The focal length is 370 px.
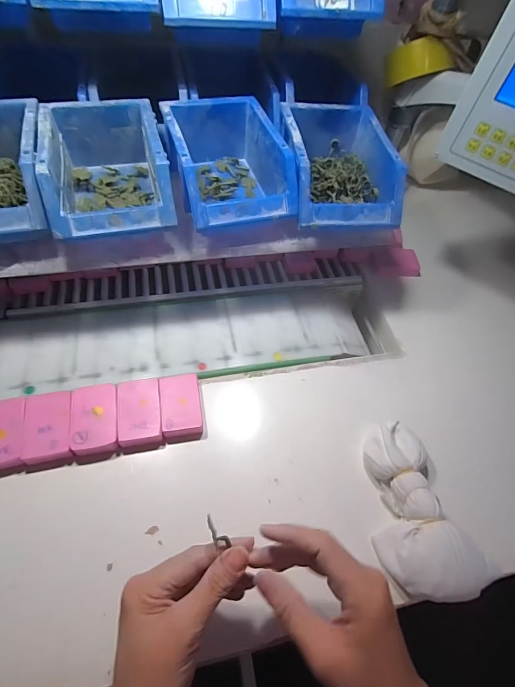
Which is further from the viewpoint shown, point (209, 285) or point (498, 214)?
point (498, 214)

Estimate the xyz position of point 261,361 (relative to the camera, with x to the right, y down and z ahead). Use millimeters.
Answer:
(5, 22, 459)

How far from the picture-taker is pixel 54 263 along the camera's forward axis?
0.390m

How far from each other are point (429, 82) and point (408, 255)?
257mm

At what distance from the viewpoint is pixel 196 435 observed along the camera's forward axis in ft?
1.319

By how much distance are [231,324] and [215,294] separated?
0.059 meters

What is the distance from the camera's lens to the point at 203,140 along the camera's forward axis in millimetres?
485

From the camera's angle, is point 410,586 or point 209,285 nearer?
point 410,586

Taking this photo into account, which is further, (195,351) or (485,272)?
(485,272)

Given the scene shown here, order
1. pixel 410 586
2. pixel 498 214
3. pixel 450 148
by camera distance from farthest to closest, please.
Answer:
pixel 498 214 > pixel 450 148 > pixel 410 586

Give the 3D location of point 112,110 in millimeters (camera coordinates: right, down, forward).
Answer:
(-172, -275, 434)

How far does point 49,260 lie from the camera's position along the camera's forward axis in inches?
15.38

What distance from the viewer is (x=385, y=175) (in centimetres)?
43.4

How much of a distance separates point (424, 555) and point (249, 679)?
7.63 inches

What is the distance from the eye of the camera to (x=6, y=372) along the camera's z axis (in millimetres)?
417

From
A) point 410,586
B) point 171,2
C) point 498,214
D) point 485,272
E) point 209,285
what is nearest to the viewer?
point 410,586

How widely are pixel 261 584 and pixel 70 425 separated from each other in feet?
0.809

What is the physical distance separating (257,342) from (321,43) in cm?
51.9

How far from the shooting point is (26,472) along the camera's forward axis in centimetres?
36.9

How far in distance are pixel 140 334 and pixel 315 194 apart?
287mm

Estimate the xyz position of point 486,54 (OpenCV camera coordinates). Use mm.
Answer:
(232, -292, 371)

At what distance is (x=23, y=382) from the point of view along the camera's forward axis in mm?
413

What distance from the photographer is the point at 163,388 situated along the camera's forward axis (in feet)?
1.358
